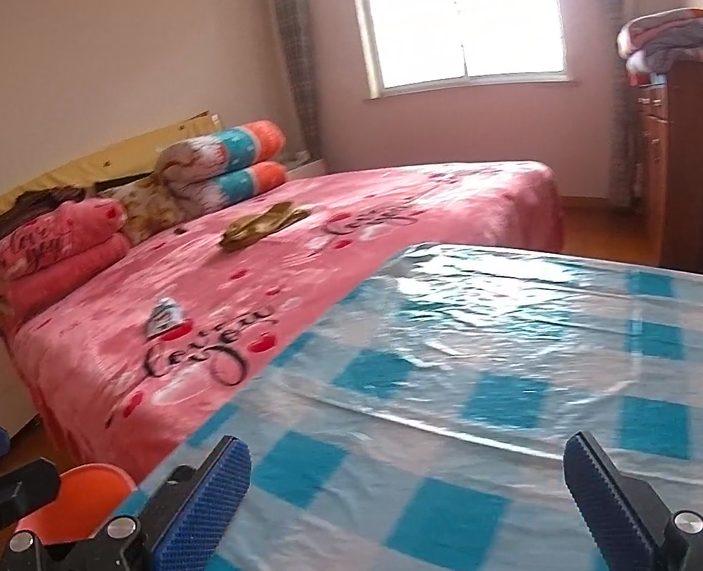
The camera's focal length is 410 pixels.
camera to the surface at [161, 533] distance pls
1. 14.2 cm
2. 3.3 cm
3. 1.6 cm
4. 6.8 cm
4

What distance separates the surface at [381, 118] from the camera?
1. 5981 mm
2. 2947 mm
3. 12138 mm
2

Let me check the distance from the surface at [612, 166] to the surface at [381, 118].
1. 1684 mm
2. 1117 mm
1

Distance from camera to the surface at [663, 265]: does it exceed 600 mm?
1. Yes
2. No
1

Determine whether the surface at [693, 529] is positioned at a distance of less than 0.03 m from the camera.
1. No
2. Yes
1

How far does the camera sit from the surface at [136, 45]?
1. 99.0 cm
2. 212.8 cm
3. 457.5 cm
2

